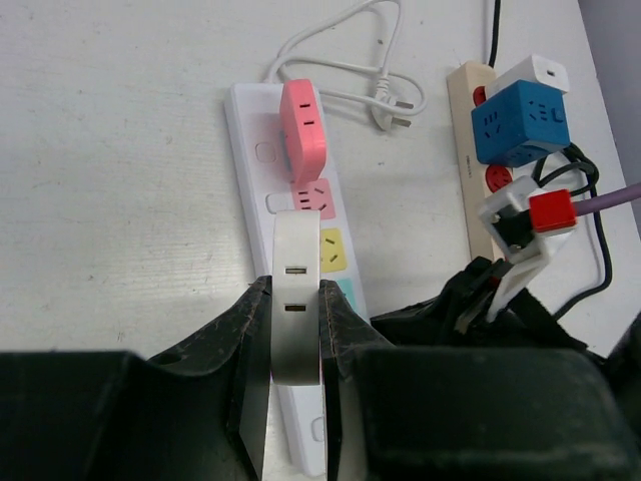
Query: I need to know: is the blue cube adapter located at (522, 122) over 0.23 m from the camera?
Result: Yep.
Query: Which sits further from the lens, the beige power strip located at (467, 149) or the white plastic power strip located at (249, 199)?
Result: beige power strip
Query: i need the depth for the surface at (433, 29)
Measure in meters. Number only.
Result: 0.456
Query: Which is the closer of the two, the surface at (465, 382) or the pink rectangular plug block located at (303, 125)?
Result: surface at (465, 382)
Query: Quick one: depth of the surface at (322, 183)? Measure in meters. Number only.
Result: 0.319
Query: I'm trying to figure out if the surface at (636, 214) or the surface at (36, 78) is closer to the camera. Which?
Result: surface at (36, 78)
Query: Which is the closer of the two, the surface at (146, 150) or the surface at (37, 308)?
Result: surface at (37, 308)
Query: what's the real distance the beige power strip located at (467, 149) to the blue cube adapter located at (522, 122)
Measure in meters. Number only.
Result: 0.073
